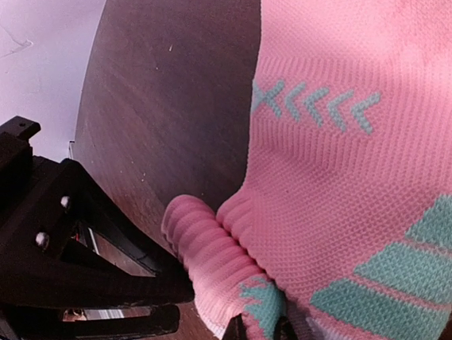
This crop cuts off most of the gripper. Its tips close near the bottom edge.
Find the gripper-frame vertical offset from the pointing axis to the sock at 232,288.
up by 1.9 centimetres
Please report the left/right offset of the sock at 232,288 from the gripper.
left by 1.0 centimetres
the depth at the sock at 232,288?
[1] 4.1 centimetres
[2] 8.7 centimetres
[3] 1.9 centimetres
[2]
